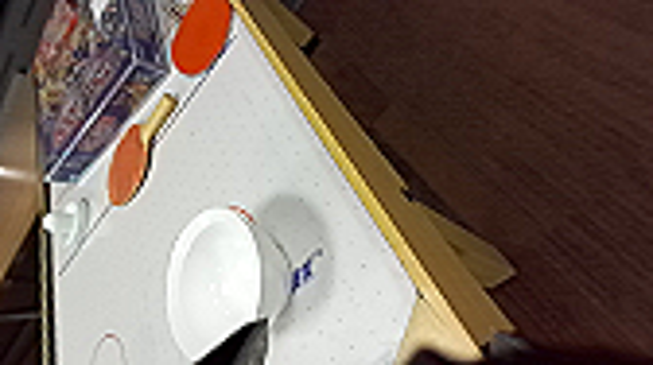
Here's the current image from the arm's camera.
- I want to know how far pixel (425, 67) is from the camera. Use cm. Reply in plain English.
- The depth is 114.9 centimeters.
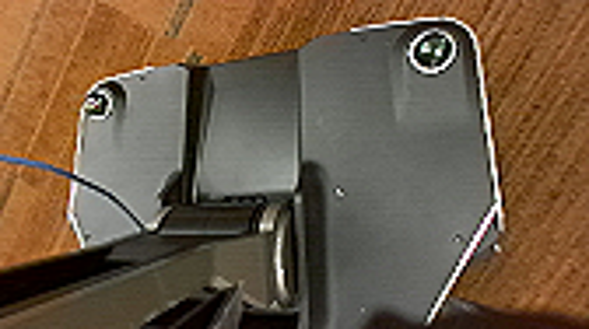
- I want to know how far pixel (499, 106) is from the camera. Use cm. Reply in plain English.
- The depth is 58.8 centimeters.
